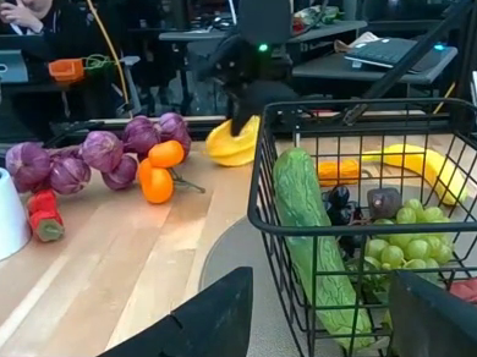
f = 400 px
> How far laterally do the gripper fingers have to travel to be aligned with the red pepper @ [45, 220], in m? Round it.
0.27 m left
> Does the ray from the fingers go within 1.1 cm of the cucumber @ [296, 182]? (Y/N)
N
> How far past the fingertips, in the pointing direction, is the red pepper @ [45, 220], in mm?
~292 mm
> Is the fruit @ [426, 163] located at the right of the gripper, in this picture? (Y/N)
Y
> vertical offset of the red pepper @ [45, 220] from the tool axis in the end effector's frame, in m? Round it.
0.09 m down
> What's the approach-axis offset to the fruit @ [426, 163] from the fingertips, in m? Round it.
~0.40 m
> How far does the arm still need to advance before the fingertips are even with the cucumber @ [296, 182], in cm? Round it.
~20 cm
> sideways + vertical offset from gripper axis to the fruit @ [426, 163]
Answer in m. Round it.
0.16 m right and 0.05 m down
